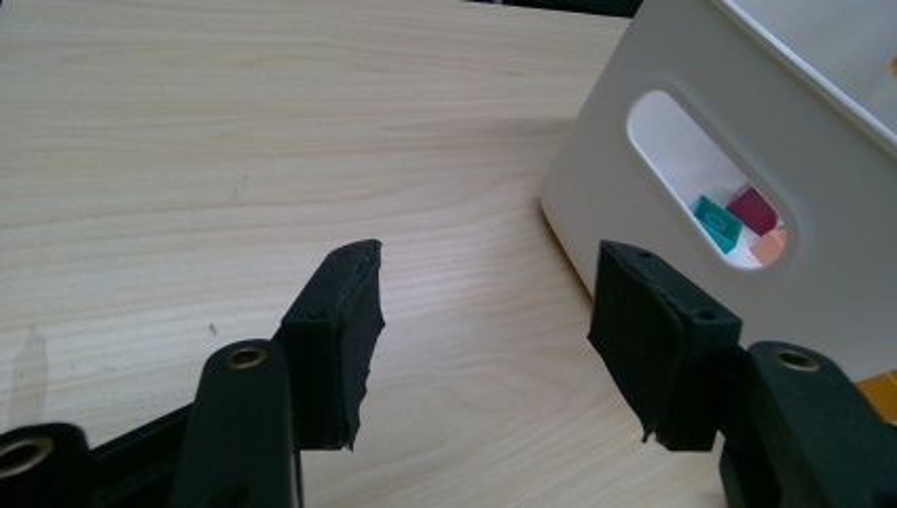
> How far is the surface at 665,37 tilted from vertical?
4°
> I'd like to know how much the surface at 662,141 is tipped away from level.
86°
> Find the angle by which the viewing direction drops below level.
51°
